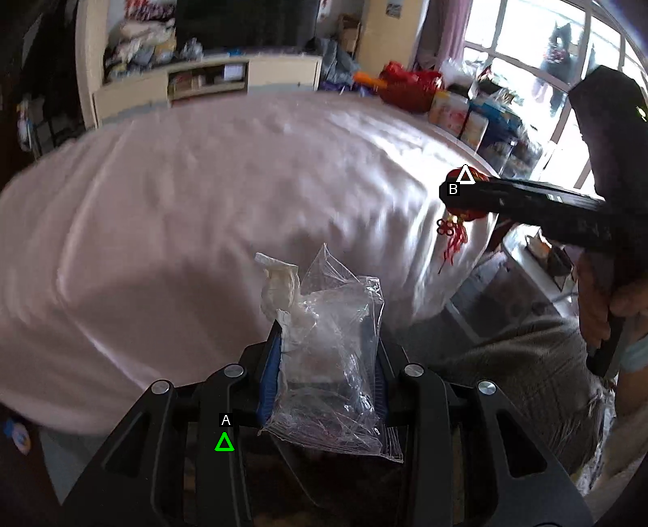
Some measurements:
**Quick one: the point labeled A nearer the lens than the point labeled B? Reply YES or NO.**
YES.

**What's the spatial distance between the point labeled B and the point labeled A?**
Roughly 16.1 cm.

